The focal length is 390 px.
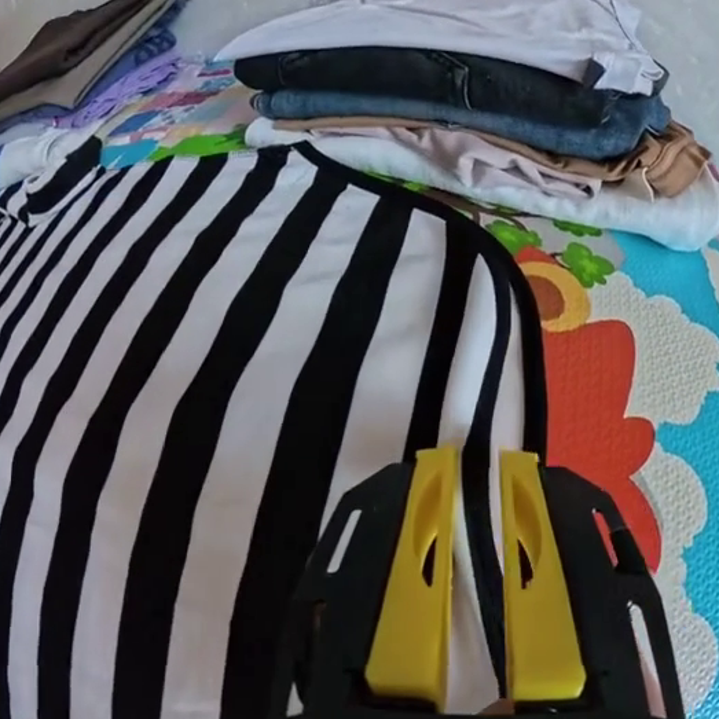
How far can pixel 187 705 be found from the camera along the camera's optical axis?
0.170m

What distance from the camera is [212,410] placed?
0.277m

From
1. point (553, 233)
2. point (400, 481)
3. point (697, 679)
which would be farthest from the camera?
point (553, 233)

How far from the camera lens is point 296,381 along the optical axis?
0.918 feet

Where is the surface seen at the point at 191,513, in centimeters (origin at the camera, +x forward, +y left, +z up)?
(23.7, 11.5, -9.2)

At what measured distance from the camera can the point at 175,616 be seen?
201mm

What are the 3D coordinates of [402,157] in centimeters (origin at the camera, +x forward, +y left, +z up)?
(40.3, -3.3, 21.8)

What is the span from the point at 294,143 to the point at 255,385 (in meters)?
0.308

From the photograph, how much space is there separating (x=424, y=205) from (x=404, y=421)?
0.241m

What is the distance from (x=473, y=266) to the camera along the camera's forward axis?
0.329 meters

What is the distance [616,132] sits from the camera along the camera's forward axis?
0.940ft

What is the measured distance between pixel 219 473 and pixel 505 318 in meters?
0.236

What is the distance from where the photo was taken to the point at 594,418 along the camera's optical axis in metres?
0.247

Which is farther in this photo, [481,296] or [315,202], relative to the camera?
[315,202]

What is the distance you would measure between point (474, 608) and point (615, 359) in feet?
0.749

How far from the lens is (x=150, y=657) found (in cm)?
18.8

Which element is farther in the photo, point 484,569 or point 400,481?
point 484,569

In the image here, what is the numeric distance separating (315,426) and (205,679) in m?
0.175

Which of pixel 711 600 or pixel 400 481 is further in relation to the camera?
pixel 711 600

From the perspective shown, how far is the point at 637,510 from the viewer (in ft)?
0.667

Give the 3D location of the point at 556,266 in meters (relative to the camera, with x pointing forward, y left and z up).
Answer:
(0.339, -0.179, 0.097)

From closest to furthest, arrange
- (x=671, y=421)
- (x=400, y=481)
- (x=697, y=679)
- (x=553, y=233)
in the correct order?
(x=400, y=481)
(x=697, y=679)
(x=671, y=421)
(x=553, y=233)

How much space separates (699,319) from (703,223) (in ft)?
0.352
